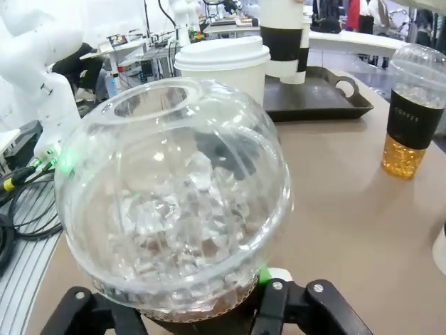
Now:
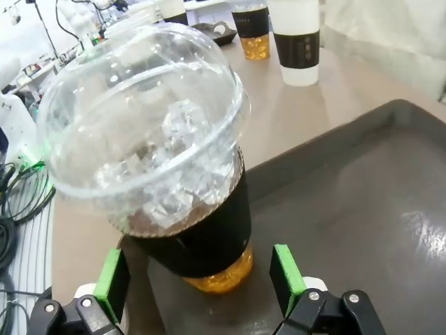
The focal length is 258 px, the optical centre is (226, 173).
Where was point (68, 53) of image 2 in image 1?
[162, 36]
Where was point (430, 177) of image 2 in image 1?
out of view
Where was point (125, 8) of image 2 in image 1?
[233, 10]
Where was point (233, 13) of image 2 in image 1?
[395, 96]
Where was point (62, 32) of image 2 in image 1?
[160, 13]
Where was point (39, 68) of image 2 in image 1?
[126, 41]
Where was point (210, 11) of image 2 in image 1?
[323, 46]
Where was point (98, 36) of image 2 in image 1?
[198, 30]
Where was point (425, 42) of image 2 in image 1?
out of view
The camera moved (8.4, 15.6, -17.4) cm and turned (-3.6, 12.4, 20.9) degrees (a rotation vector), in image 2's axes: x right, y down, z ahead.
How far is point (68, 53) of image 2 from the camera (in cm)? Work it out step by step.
Same point in image 1: (162, 36)
Lens distortion: too large to triangulate
Depth ~ 207.2 cm
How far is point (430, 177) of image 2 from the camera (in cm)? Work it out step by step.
Same point in image 1: out of view, so can't triangulate
Depth ~ 21.4 cm
